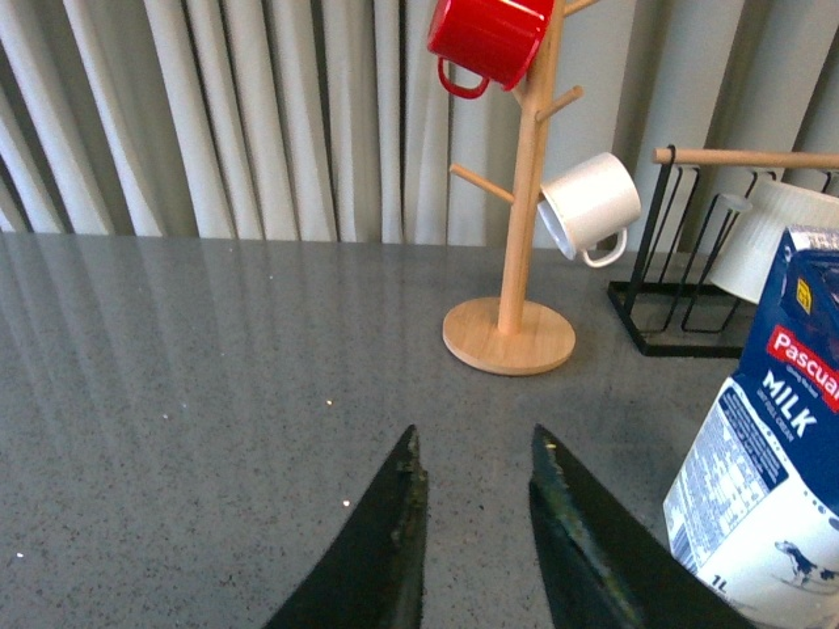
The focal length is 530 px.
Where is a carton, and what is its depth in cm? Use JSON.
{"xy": [753, 498], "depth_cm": 24.4}
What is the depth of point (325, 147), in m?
0.654
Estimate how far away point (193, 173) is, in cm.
67.0
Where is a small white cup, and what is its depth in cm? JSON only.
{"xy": [590, 203], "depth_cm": 42.6}
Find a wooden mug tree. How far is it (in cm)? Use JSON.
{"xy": [507, 334], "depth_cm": 50.5}
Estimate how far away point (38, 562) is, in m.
0.297
